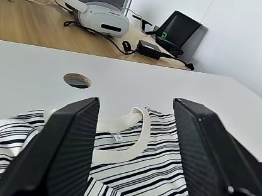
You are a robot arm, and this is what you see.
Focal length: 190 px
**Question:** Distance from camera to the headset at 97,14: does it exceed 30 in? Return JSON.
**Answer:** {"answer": false}

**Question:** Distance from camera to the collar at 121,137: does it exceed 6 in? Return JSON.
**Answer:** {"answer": true}

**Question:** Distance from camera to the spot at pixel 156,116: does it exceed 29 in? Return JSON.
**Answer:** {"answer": false}

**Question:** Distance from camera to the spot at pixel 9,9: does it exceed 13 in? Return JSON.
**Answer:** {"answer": true}

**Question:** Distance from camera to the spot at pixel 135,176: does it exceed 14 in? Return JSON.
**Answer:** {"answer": false}

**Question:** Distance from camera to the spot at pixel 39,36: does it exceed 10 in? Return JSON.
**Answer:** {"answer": true}

